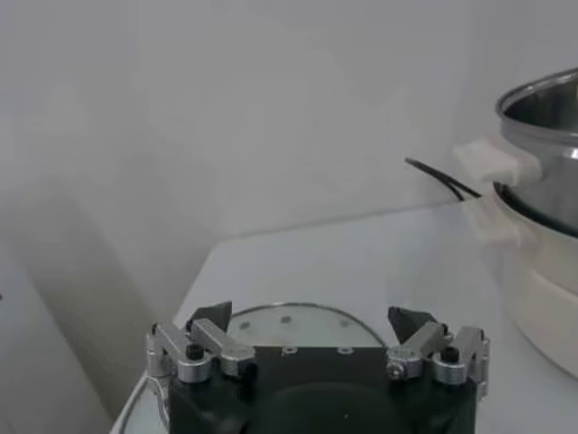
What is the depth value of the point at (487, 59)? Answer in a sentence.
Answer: The distance between the camera and the point at (487, 59) comes out to 590 millimeters.
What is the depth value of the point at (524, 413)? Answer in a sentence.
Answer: The distance between the camera and the point at (524, 413) comes out to 322 millimeters.
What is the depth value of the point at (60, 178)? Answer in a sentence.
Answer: The distance between the camera and the point at (60, 178) comes out to 729 millimeters.
